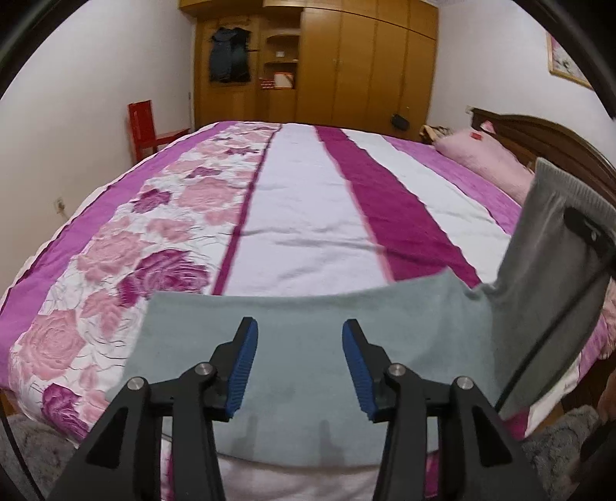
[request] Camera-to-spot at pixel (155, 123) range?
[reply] 71.5 in
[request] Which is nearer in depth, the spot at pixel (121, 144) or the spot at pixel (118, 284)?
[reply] the spot at pixel (118, 284)
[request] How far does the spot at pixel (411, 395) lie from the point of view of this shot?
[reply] 2.4 in
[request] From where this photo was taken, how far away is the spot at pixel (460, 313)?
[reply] 9.8 in
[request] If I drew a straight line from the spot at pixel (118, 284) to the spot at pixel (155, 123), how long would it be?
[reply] 98.5 in
